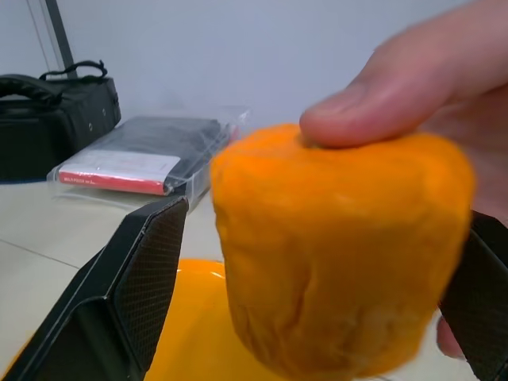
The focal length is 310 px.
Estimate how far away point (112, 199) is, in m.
0.455
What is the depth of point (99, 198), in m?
0.456
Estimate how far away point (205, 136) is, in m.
0.559
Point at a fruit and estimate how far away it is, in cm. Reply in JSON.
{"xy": [341, 254], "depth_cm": 6.2}
